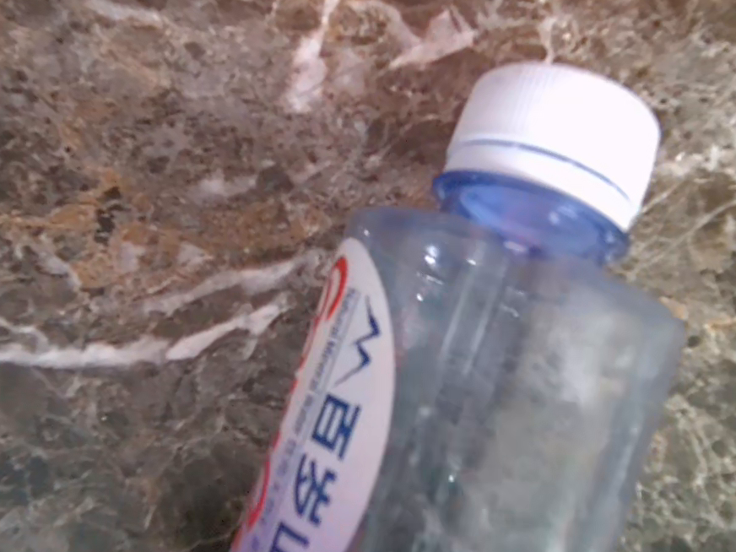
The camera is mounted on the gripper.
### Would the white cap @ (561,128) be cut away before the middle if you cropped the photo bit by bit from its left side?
No

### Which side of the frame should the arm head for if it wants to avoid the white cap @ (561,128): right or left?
Left

